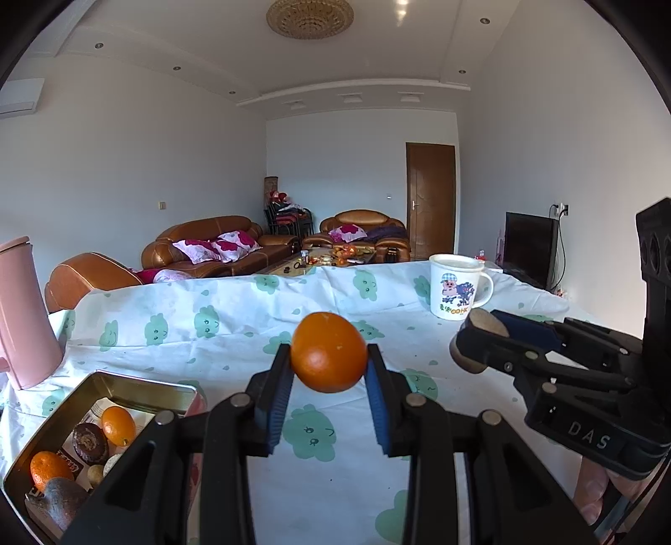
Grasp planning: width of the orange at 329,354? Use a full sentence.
The span of the orange at 329,354 from edge to edge is 3.3cm.

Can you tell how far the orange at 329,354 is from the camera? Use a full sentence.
The orange at 329,354 appears at a camera distance of 10.0cm.

